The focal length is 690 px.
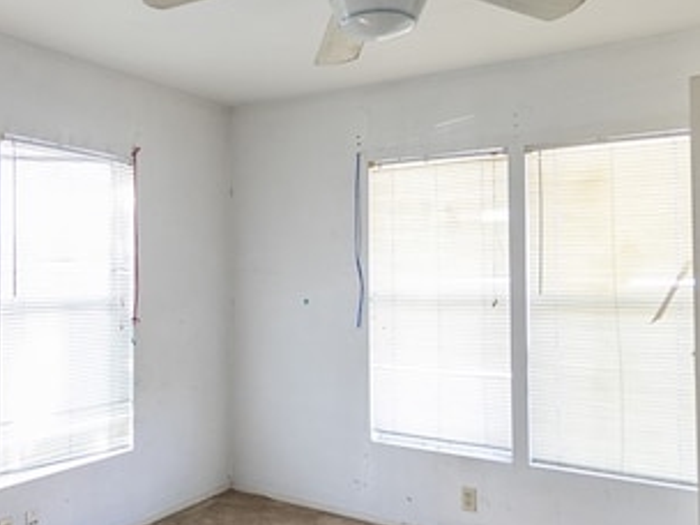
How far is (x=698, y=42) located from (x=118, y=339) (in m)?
3.02

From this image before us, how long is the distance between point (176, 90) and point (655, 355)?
2.78 meters

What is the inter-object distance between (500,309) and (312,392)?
47.6 inches

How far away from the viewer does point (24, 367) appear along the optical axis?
2.97 metres

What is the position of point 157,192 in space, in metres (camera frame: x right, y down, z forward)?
(-1.08, -0.39, 3.72)

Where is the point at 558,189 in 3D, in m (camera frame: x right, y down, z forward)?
(0.96, -0.34, 3.39)

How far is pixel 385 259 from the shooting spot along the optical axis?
12.5ft

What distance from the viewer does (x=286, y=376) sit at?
13.4 ft

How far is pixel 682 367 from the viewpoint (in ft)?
10.3

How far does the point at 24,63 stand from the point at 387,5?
2023mm

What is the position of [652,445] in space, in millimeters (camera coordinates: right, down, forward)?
(1302, 802, 3181)

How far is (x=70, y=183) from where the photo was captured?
3.21 meters

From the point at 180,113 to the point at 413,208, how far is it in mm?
1434

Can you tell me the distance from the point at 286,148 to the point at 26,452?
2.20 metres

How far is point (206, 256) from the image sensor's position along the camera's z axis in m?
4.09

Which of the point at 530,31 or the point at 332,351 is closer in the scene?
the point at 530,31

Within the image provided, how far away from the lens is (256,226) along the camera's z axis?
419 centimetres

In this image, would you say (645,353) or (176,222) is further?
(176,222)

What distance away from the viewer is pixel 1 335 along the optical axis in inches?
112

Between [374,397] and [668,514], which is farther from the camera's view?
[374,397]

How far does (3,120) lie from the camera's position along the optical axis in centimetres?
287
